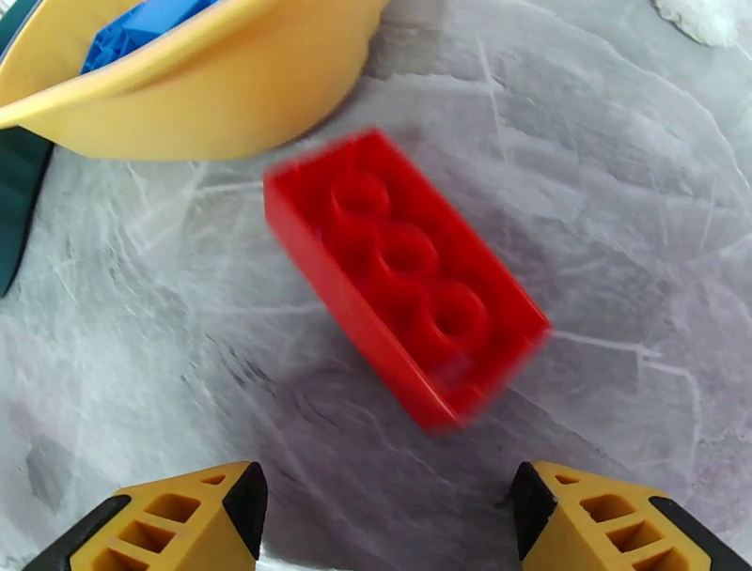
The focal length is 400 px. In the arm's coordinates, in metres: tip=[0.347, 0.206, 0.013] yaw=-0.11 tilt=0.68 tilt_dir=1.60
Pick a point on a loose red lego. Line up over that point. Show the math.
Loose red lego: at (404, 276)
Spot straight below the gripper: (396, 477)
Gap right in the image ≈ 0.005 m
Gap up in the image ≈ 0.049 m
Image right, in the arm's axes = (cos(yaw), sin(yaw)) = (cos(-0.11), sin(-0.11)) = (0.994, -0.110)
Image up, in the arm's axes = (-sin(yaw), cos(yaw)) = (0.110, 0.994)
Move = gap right · image right + gap up · image up = 0.005 · (0.994, -0.110) + 0.049 · (0.110, 0.994) = (0.010, 0.048) m
Target = tip + move = (0.347, 0.206) + (0.010, 0.048) = (0.357, 0.254) m
Distance to move = √(0.010² + 0.048²) = 0.049 m
Lined up already (within 0.02 m)? 0.049 ≥ 0.02, so no
